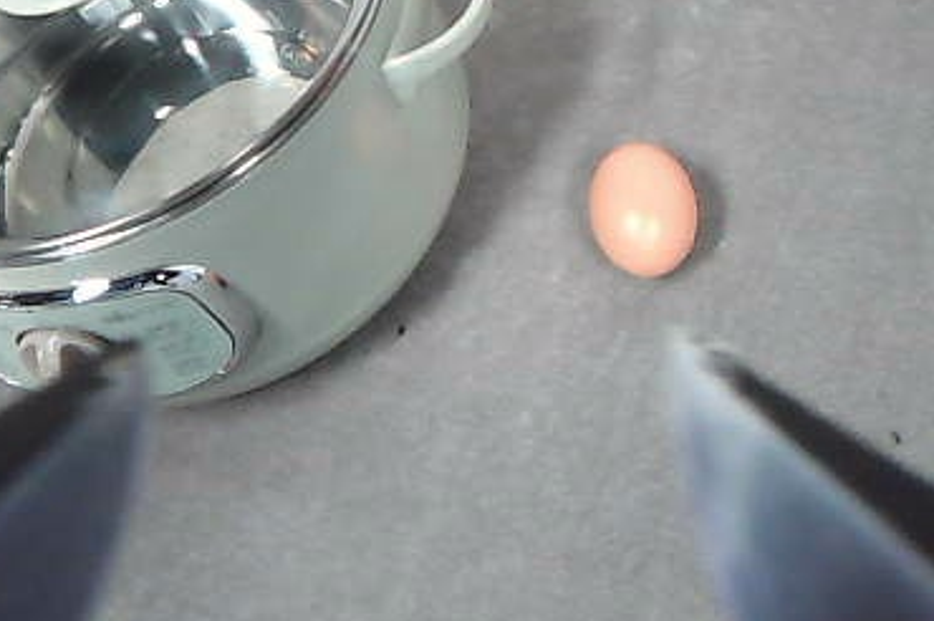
> sideways move needed to align with the egg?
right: 8.5 cm
> How much more forward travel do the fingers need to be level with the pot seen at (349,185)?
approximately 26.6 cm
> Which way to the pot from the tool tip, left or right?
left
> What distance along the pointing axis separates the jaws from the egg?
approximately 28.9 cm
